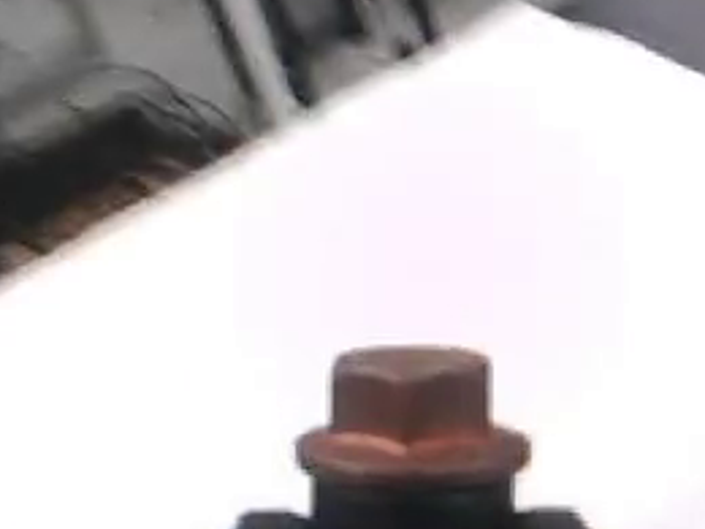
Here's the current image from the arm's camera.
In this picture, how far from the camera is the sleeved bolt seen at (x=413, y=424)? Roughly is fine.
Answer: 4 inches.
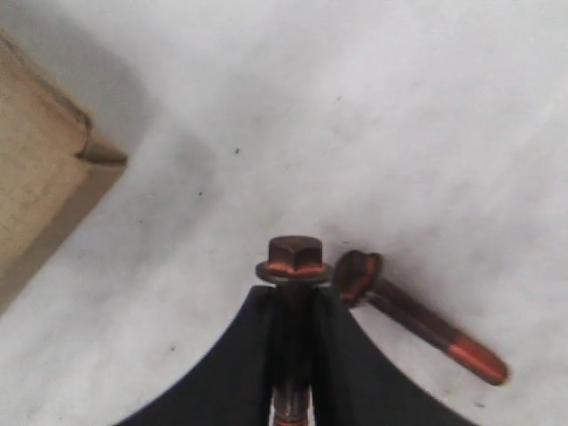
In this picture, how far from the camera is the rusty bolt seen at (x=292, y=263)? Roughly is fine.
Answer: 4 inches.
